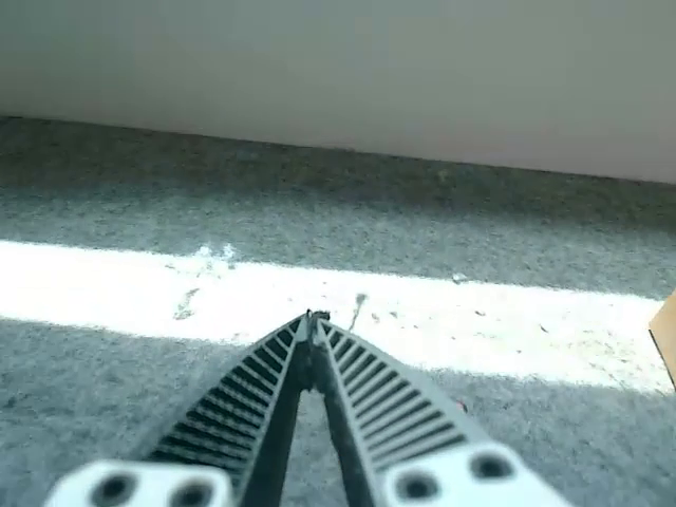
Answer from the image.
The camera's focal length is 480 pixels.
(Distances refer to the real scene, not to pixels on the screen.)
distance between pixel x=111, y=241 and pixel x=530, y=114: 0.38 meters
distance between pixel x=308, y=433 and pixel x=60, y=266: 0.20 meters
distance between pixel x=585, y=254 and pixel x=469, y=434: 0.35 meters
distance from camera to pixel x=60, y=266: 0.31 meters
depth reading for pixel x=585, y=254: 0.39 meters
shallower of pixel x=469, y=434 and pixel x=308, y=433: pixel x=469, y=434
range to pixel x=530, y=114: 0.45 meters
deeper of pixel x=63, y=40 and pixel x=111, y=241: pixel x=63, y=40
